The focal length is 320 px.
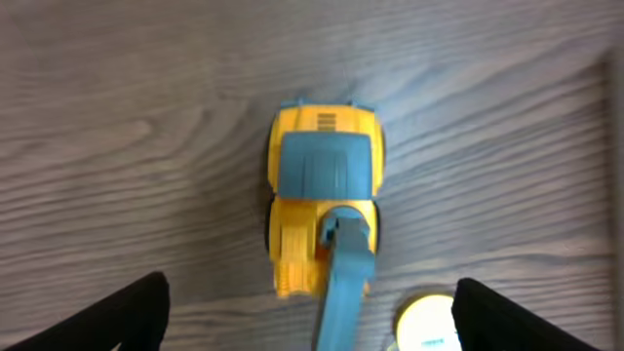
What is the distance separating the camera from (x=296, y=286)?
0.485 ft

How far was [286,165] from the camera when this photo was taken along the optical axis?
13.3 cm

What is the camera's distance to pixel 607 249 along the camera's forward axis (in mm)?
194

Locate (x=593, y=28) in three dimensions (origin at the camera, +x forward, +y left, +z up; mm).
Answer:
(186, -165, 88)

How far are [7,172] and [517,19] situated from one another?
337 millimetres

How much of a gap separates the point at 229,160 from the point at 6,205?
0.154 metres

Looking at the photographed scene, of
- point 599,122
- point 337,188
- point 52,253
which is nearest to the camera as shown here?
point 337,188

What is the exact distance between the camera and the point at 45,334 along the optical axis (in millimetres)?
59

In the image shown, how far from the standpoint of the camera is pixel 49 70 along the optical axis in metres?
0.202

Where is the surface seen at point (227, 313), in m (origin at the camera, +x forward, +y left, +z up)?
(0.207, 0.057, -0.090)

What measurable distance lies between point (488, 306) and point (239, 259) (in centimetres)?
15.8

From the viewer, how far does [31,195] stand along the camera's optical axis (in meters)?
0.207

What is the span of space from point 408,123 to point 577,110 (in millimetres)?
102

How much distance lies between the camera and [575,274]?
196 millimetres

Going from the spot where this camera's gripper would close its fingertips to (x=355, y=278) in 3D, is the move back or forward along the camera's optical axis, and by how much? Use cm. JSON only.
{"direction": "forward", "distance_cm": 2.5}

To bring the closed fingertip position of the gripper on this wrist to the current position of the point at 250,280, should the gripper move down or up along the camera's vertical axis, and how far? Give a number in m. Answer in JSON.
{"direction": "down", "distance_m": 0.033}

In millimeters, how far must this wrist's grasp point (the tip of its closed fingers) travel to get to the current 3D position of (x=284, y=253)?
43

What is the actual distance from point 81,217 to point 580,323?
12.92 inches

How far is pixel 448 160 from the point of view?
194mm

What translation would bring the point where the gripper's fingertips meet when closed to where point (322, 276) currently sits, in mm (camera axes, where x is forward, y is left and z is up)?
(47, -4, -11)

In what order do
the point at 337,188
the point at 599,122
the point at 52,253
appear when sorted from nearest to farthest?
the point at 337,188 < the point at 599,122 < the point at 52,253

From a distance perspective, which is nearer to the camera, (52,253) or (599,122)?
(599,122)

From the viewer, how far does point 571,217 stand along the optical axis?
193 millimetres

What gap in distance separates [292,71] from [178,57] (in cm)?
7.2

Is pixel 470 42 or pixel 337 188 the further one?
pixel 470 42

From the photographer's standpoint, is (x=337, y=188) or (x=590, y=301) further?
(x=590, y=301)

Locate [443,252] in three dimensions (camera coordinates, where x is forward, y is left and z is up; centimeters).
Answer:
(19.8, -8.1, -4.7)
